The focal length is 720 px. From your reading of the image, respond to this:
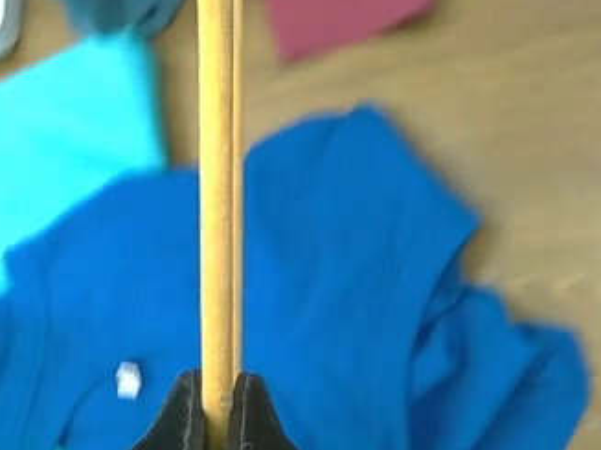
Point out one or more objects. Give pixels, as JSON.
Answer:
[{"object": "hanger", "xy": [215, 123]}]

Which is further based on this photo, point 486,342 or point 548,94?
point 548,94

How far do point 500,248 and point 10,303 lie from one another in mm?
297

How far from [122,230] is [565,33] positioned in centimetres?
26.9

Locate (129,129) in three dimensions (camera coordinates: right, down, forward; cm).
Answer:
(-10.8, -6.0, 45.9)

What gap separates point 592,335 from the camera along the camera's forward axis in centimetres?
36.6

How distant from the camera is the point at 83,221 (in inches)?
17.51

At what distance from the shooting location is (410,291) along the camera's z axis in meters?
0.365

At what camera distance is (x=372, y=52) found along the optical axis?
1.415ft

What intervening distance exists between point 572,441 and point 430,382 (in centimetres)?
8.0

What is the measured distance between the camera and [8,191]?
0.499 metres

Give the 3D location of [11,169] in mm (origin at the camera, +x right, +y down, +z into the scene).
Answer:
(-202, -38, 497)

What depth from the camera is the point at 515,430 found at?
36.3cm

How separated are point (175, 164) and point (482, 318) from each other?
0.223 metres

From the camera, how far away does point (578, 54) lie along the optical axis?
0.387 metres

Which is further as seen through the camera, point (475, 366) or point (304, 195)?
point (304, 195)

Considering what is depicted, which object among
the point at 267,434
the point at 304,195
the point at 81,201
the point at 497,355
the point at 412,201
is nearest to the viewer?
the point at 267,434

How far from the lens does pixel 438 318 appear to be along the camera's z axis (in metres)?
0.370
